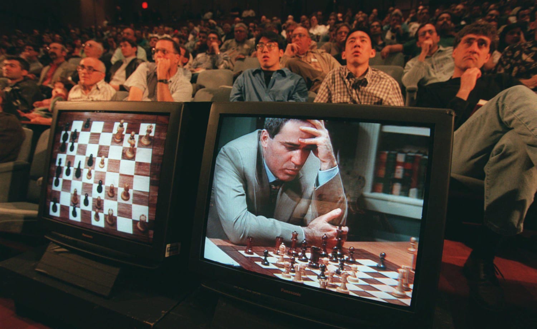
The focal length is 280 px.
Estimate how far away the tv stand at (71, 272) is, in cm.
89.7
